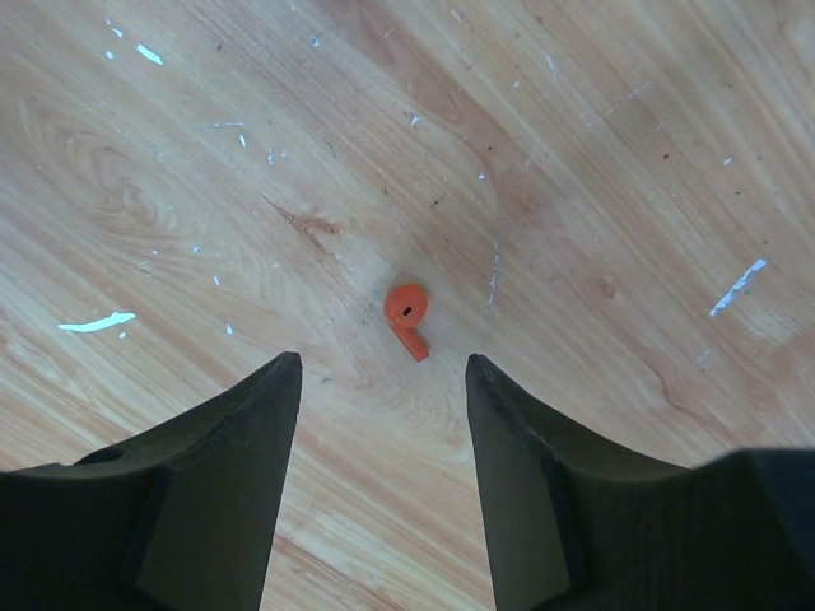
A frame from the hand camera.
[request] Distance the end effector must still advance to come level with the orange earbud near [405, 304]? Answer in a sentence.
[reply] Measured along the approach axis, the fingertips are short of the orange earbud near [405, 304] by 34 millimetres.
